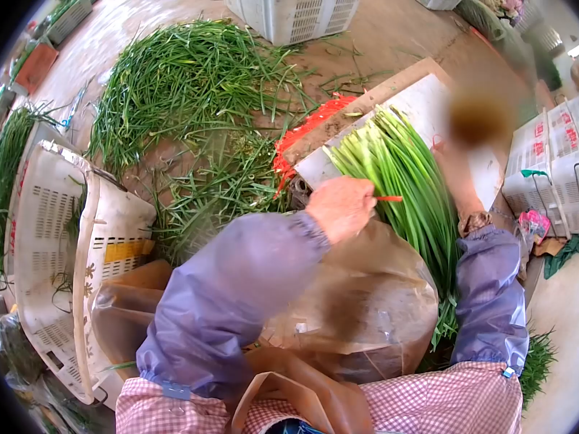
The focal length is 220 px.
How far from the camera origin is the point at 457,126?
15.50 inches

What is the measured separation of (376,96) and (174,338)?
1.729 ft

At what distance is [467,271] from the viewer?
0.827 ft

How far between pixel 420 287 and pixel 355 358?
139 mm

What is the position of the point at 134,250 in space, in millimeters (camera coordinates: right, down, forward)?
(-467, 98, 540)

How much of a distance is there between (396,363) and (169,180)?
76.8 centimetres

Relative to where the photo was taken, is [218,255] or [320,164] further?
[320,164]

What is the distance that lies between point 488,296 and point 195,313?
38.7 centimetres

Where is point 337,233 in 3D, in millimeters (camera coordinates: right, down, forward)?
(52, 18, 240)

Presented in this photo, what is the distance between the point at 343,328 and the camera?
0.974ft

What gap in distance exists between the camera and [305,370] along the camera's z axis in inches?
8.60

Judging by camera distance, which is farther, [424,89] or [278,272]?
[424,89]

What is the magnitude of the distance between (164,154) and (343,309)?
2.430 ft

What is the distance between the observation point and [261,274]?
213 mm

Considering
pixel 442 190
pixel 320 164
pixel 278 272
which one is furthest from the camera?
pixel 320 164

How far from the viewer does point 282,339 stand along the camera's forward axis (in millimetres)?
431

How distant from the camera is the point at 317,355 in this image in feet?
0.992

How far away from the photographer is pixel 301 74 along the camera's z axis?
737 millimetres

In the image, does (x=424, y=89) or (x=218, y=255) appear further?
(x=424, y=89)

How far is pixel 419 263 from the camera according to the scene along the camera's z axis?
11.02 inches

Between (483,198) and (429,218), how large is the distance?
253mm

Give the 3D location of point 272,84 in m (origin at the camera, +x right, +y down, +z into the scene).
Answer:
(-0.069, -0.486, 0.709)

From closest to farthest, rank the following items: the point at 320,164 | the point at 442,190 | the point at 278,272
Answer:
the point at 278,272, the point at 442,190, the point at 320,164
